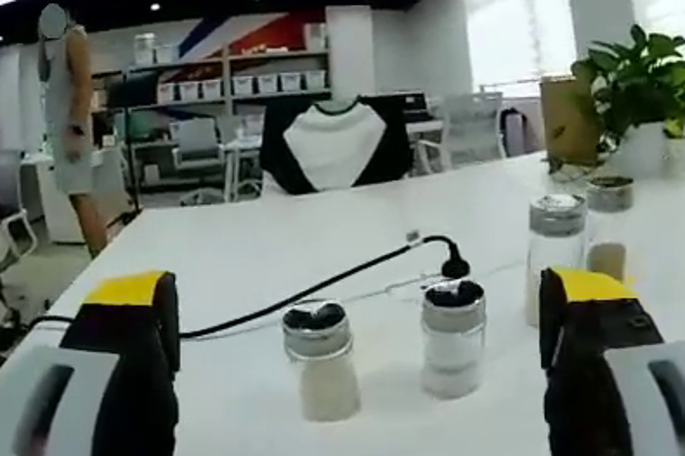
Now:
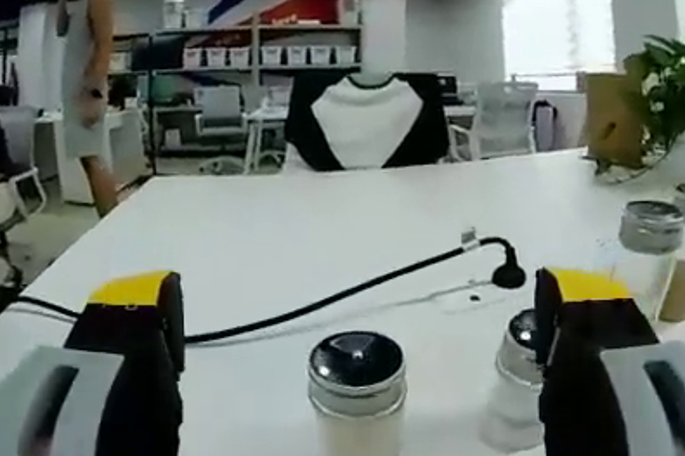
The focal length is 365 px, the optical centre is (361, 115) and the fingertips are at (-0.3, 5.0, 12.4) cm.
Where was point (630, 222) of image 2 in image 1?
[537, 213]
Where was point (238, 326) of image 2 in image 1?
[226, 322]
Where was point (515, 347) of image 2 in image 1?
[432, 308]
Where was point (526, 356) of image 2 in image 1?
[442, 312]
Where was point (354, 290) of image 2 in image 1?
[320, 286]
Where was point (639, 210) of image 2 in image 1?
[548, 202]
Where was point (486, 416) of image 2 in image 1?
[425, 371]
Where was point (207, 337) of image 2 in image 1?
[199, 333]
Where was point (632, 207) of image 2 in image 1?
[543, 200]
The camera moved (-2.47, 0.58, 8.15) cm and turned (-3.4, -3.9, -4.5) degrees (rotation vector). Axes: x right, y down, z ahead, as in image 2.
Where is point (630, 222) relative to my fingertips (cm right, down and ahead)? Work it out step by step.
In image 1: (537, 213)
Lens distortion: too large to triangulate
Depth by eye ≈ 19.7 cm
Right of the camera ≈ 19.0 cm
Down from the camera ≈ 7.6 cm
Offset = (right, down, depth) − fingertips = (19.0, 7.6, 19.7) − (-0.3, 5.0, 12.4) = (19.3, 2.6, 7.3) cm
Between the fingers? no
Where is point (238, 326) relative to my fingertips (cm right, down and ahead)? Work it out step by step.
In image 1: (226, 322)
Lens distortion: significant, but it mostly cancels in the depth
Corrected for the turn = (226, 322) rotated by (3.4, 3.9, 4.5) degrees = (243, 280)
Disparity in y = 280 − 326 = -46 px
Pixels from centre = 280 − 115 = 165 px
Depth = (focal length × move down − pixels from centre × move ahead) ÷ disparity = (365 × 0.58 − 165 × 8.15) ÷ (-46) = (211.7 − 1344.75) ÷ (-46) = -1133.05 ÷ (-46) = 24.6 cm
Right of the camera ≈ -9.9 cm
Down from the camera ≈ 17.1 cm
Offset = (right, down, depth) − fingertips = (-9.9, 17.1, 24.6) − (-0.3, 5.0, 12.4) = (-9.6, 12.1, 12.2) cm
Between the fingers? no
